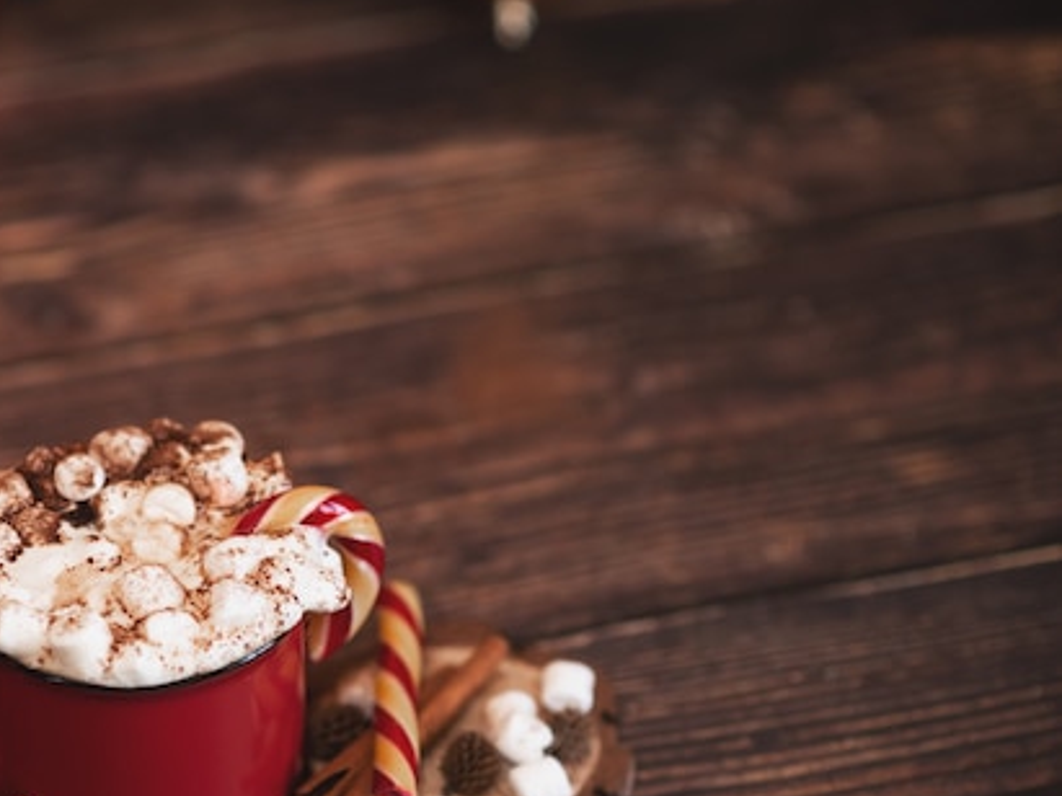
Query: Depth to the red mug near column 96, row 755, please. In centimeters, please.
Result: 78.5 cm.
